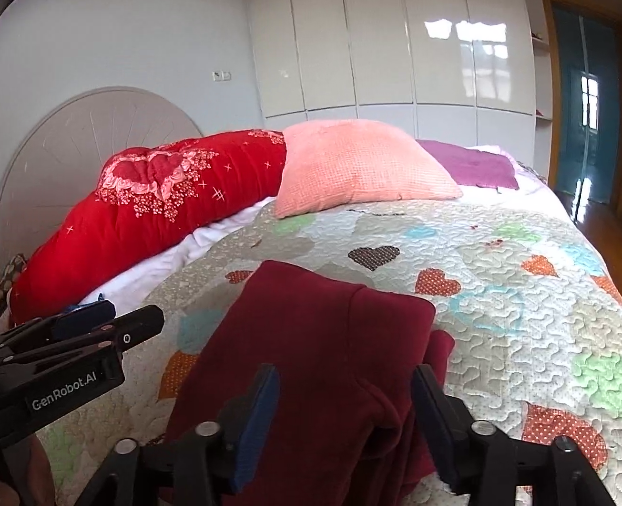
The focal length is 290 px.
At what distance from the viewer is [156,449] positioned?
63 millimetres

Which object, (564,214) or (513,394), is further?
(564,214)

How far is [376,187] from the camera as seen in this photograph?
62.8cm

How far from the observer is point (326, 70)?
1.914 metres

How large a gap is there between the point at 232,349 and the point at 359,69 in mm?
2190

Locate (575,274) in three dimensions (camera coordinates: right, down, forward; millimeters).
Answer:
(384, 14, 301)

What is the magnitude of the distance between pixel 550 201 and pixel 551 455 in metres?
0.851

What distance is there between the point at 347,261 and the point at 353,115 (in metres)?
1.909

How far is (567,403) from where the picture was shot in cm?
15.0

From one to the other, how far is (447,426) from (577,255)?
0.489 m

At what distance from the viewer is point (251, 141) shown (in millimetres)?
825

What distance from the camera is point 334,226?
56.2 centimetres

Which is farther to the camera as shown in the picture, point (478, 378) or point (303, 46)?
point (303, 46)

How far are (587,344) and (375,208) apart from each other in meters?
0.482

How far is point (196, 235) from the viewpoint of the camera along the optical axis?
25.64 inches

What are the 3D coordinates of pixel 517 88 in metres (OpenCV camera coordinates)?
(1.365, -1.226, 1.432)

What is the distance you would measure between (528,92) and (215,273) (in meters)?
2.561

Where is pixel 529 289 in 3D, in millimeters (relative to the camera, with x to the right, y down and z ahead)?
(275, 36, 295)

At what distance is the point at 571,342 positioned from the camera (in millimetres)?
203

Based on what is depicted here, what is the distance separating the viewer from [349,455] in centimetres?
12.5

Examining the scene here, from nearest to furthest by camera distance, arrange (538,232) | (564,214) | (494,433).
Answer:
(494,433)
(538,232)
(564,214)

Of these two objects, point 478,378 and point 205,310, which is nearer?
point 478,378

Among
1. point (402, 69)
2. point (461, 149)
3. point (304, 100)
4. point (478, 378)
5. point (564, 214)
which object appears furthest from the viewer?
point (304, 100)
